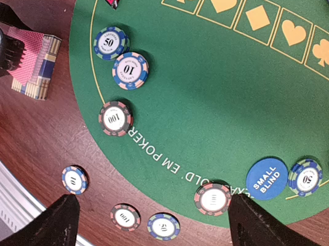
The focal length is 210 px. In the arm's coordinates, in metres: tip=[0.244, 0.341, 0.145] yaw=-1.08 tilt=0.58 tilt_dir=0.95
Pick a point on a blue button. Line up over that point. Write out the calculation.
Blue button: at (267, 179)
Spot straight below the gripper: (187, 159)
Error right in the image ≈ 0.089 m
Error up in the image ≈ -0.025 m
Image right, in the arm's axes = (cos(yaw), sin(yaw)) = (cos(-1.08), sin(-1.08)) = (0.471, -0.882)
Image up, in the arm's axes = (-sin(yaw), cos(yaw)) = (0.882, 0.471)
Move = error right × image right + error up × image up = 0.089 × (0.471, -0.882) + (-0.025) × (0.882, 0.471) = (0.020, -0.090) m
Goal = tip + move = (0.244, 0.341) + (0.020, -0.090) = (0.264, 0.251) m
Length of the move = √(0.020² + (-0.090)²) = 0.092 m
Lined up already (within 0.02 m)? 0.092 ≥ 0.02, so no
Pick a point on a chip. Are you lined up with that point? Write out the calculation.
Chip: at (304, 177)
Spot straight below the gripper: (187, 159)
Error right in the image ≈ 0.132 m
Error up in the image ≈ -0.027 m
Image right, in the arm's axes = (cos(yaw), sin(yaw)) = (cos(-1.08), sin(-1.08)) = (0.471, -0.882)
Image up, in the arm's axes = (-sin(yaw), cos(yaw)) = (0.882, 0.471)
Move = error right × image right + error up × image up = 0.132 × (0.471, -0.882) + (-0.027) × (0.882, 0.471) = (0.038, -0.129) m
Goal = tip + move = (0.244, 0.341) + (0.038, -0.129) = (0.282, 0.212) m
Length of the move = √(0.038² + (-0.129)²) = 0.134 m
Lined up (within 0.02 m)? 0.134 ≥ 0.02, so no
